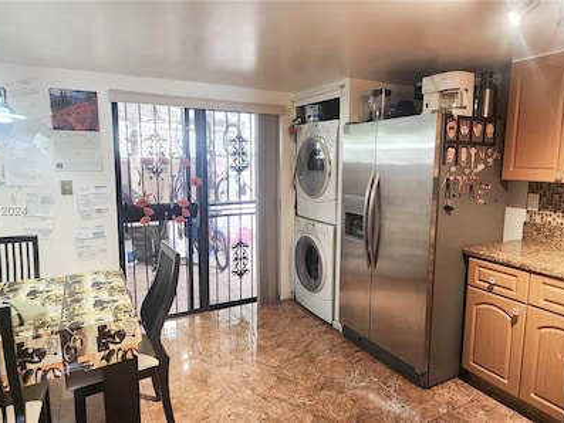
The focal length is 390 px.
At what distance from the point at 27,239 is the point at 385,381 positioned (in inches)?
95.1

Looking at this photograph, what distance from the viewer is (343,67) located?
103 inches

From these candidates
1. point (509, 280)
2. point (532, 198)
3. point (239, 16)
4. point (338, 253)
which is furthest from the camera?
point (338, 253)

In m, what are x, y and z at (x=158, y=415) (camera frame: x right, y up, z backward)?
(-0.68, -1.13, -2.19)

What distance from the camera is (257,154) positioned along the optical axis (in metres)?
3.51

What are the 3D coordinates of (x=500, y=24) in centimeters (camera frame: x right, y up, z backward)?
(102, 87, -177)

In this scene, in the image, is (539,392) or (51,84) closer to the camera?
(539,392)

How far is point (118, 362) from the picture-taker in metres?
1.56

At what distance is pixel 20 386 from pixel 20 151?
6.40ft

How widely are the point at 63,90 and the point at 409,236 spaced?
102 inches

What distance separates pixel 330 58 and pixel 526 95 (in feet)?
3.85

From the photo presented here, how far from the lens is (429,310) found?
7.50 ft

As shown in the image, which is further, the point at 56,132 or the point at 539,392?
the point at 56,132

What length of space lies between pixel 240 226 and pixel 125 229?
1.00 meters

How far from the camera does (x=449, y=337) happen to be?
240 centimetres

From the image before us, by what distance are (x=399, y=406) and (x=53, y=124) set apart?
9.64 ft

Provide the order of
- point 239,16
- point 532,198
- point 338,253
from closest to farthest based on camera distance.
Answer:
1. point 239,16
2. point 532,198
3. point 338,253

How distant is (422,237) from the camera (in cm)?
226

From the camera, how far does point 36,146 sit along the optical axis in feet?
9.24

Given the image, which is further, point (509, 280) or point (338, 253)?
point (338, 253)

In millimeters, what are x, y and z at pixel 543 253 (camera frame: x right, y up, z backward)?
(1508, -242, -2179)

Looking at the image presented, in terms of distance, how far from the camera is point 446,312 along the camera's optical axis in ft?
7.73

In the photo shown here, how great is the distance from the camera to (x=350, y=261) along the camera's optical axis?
2.93 meters
